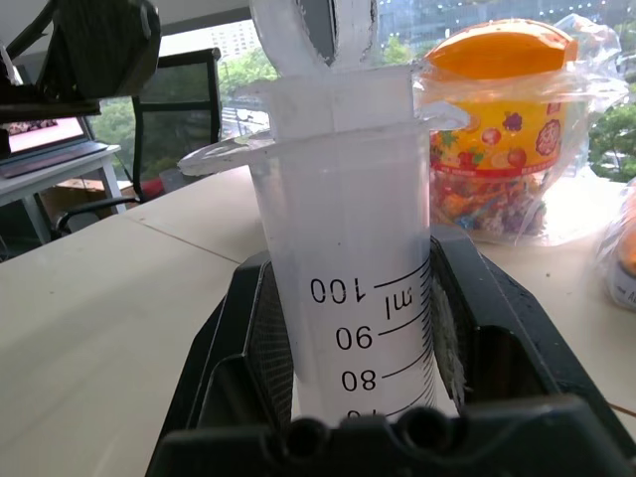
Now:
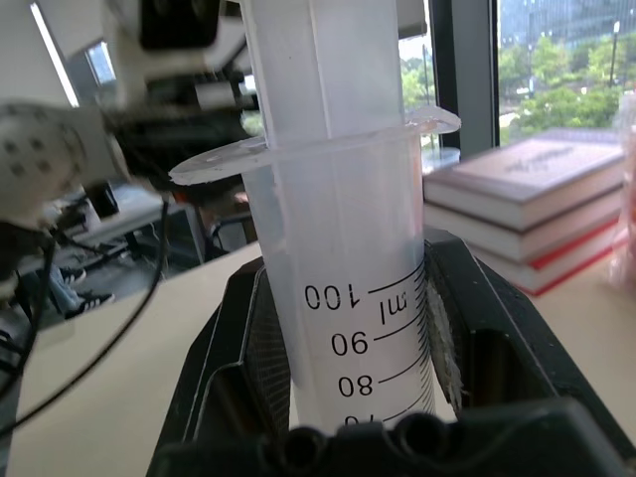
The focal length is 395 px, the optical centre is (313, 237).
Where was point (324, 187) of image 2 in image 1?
moved
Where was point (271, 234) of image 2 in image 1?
moved
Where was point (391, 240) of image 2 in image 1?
moved
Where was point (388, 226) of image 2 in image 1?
moved
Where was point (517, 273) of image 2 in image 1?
hidden
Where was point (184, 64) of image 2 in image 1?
out of view
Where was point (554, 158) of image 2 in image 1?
hidden
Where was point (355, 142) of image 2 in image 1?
moved
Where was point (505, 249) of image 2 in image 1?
hidden
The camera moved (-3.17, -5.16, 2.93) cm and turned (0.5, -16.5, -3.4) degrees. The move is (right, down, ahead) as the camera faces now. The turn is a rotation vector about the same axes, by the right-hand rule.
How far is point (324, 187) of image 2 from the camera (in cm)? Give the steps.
In image 1: it moved, so can't triangulate
Depth by eye: about 6.9 cm
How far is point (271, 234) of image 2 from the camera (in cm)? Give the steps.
In image 1: it moved, so can't triangulate
Depth by eye: about 7.6 cm
